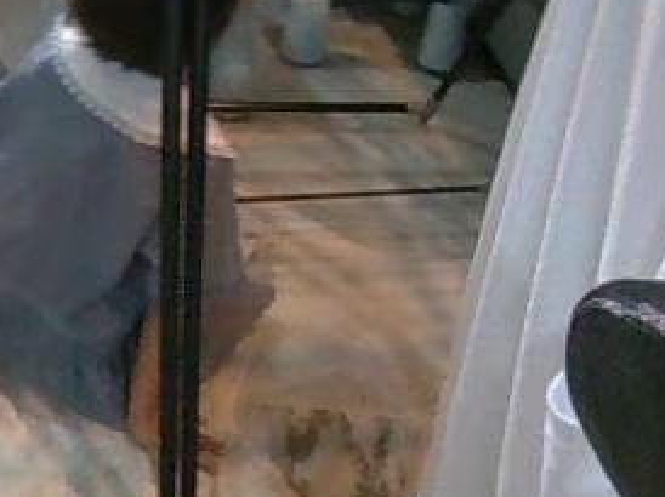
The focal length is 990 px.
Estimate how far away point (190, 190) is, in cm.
80.5
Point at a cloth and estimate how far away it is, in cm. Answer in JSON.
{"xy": [32, 168], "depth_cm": 95.9}
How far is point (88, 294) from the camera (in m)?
0.992
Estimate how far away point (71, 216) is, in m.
0.961
